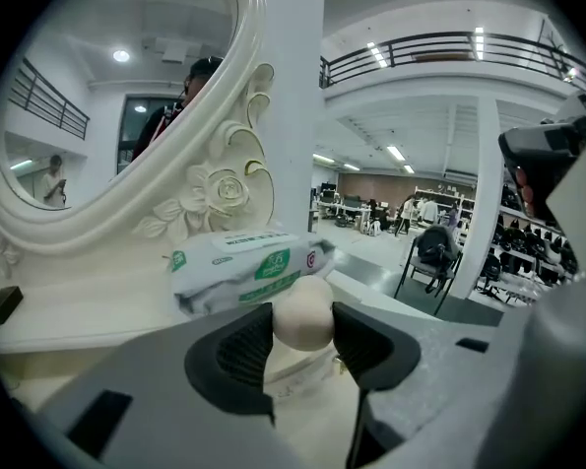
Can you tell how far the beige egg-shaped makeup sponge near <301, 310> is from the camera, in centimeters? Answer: approximately 8.2 centimeters
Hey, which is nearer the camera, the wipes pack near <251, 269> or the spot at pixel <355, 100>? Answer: the wipes pack near <251, 269>
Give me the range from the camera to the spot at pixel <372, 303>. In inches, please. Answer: approximately 9.6 inches
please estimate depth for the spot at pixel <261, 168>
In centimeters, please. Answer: approximately 23.0 centimeters
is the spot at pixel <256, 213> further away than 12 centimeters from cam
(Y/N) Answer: Y
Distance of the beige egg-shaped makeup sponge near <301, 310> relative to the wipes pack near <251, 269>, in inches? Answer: approximately 2.1 inches
